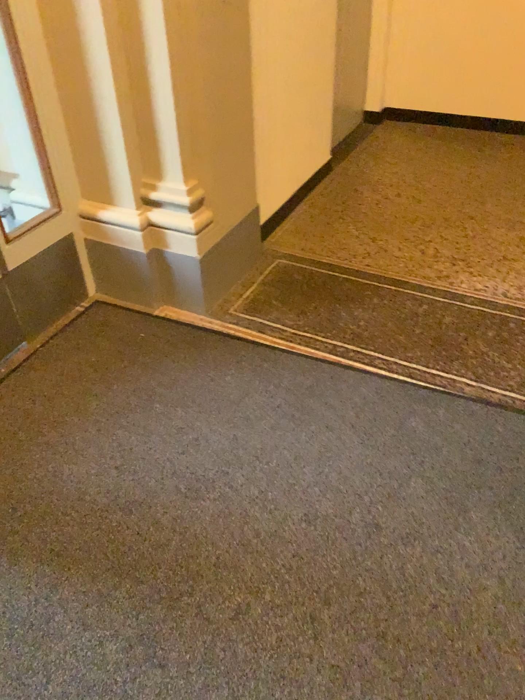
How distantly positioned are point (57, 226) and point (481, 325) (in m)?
1.76

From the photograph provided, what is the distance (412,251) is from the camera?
283cm

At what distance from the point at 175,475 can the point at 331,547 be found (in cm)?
52

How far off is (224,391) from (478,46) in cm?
319

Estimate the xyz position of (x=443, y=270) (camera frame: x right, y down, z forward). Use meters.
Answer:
(0.84, -0.33, 2.69)

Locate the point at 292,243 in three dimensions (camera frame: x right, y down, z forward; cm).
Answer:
(16, -50, 292)

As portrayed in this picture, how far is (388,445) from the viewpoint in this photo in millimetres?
1856

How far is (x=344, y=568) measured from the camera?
5.01 ft

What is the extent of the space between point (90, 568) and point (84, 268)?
1.36 m

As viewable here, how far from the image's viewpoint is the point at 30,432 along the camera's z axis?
1.96 meters

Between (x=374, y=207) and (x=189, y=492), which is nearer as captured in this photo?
(x=189, y=492)

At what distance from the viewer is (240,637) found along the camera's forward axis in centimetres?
139

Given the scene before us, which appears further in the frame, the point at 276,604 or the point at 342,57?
the point at 342,57

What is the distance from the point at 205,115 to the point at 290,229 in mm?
941

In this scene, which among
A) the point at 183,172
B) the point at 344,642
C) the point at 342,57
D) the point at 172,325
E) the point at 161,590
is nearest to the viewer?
the point at 344,642

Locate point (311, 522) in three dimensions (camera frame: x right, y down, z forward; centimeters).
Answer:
(14, 51, 164)

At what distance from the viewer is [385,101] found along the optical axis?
4.27 m

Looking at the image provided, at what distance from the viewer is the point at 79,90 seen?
6.82 ft

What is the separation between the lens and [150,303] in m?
2.48

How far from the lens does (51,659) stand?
1.38m

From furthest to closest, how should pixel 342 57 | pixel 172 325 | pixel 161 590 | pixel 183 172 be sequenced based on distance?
pixel 342 57 → pixel 172 325 → pixel 183 172 → pixel 161 590

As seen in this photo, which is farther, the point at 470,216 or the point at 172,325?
the point at 470,216

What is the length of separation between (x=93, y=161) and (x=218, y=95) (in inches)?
21.5
